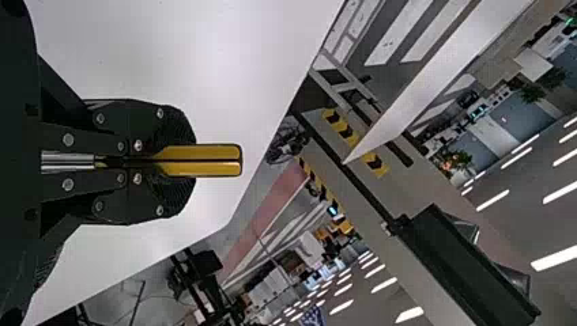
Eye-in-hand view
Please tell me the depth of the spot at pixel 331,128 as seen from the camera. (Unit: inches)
Its depth is about 110.1 inches.
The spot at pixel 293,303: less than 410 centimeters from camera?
No.
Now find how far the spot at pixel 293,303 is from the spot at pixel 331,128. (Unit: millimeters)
approx 8319 millimeters
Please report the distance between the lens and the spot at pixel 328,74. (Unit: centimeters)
Its depth is about 231.0 centimeters.
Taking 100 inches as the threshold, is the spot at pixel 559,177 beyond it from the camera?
Yes.
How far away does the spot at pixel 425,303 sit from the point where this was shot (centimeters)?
252.4 centimeters from the camera.
